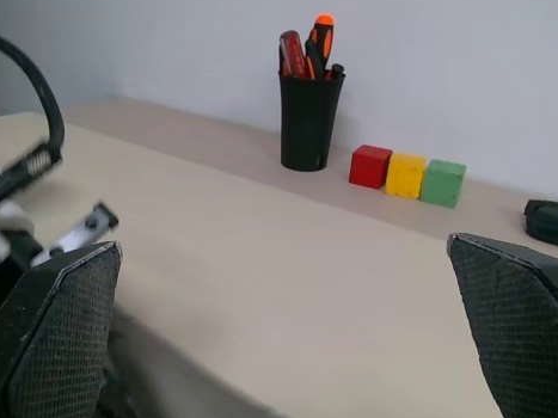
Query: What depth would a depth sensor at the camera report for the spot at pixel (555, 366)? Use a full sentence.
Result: By my estimate, the spot at pixel (555, 366) is 7.0 centimeters from the camera.
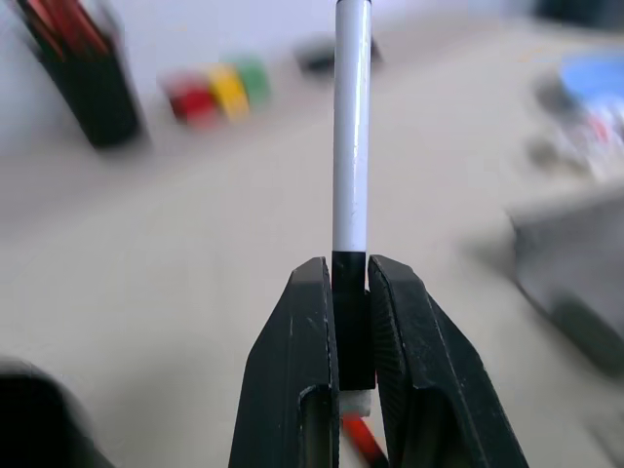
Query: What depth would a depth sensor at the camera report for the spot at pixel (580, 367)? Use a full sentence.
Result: By my estimate, the spot at pixel (580, 367) is 22.8 centimeters from the camera.
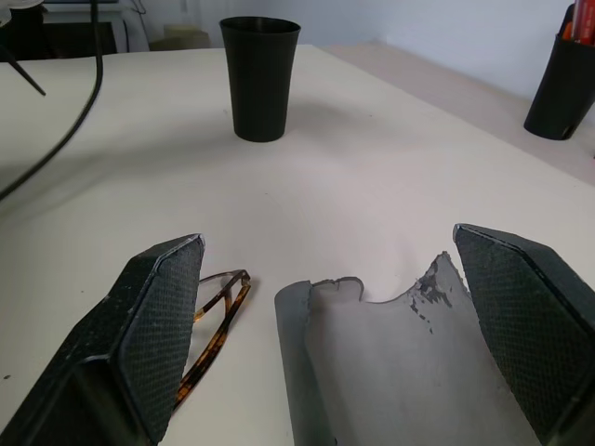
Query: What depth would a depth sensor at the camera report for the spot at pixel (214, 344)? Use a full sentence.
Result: By my estimate, the spot at pixel (214, 344) is 20.7 centimeters from the camera.
